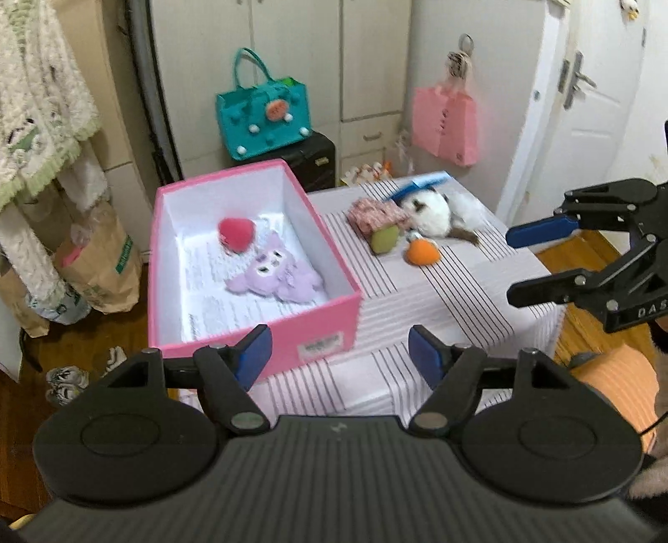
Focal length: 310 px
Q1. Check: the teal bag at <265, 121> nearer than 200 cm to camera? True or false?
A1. True.

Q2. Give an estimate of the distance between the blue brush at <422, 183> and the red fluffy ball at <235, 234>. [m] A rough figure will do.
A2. 0.30 m.

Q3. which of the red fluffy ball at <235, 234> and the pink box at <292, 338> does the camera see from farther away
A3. The red fluffy ball.

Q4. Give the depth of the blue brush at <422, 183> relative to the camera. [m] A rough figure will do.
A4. 0.47 m.

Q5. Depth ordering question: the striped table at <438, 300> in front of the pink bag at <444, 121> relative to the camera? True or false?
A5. True.

